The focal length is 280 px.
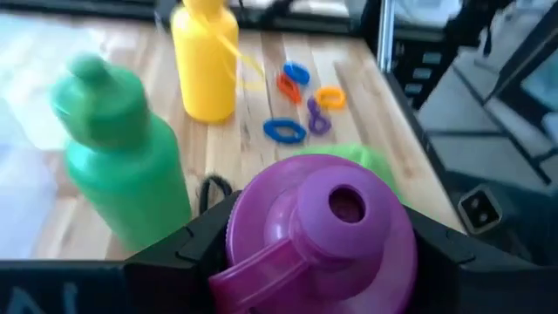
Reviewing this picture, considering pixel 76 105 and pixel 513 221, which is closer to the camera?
pixel 76 105

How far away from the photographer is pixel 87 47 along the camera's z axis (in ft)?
1.514

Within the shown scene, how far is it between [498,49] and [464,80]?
0.633 metres

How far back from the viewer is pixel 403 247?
0.070 metres

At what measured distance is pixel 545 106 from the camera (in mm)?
1818

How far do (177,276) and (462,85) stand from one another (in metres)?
2.655

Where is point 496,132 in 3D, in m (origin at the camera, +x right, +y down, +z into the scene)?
(1.454, -0.186, 1.883)

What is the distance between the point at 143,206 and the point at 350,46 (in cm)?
52.6

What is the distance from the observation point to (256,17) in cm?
55.2

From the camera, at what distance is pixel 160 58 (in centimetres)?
47.2

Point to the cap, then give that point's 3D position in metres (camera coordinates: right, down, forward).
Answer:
(318,228), at (0.008, 0.014, 0.058)

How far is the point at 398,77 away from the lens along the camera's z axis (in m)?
0.685

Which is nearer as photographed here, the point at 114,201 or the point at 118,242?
the point at 114,201

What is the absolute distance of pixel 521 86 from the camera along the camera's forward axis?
191.6 cm

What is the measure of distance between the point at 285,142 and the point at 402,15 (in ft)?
1.698

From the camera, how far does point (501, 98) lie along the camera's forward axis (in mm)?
2058

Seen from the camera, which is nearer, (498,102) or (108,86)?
(108,86)

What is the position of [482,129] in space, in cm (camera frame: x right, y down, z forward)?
(135.8, -20.3, 188.2)
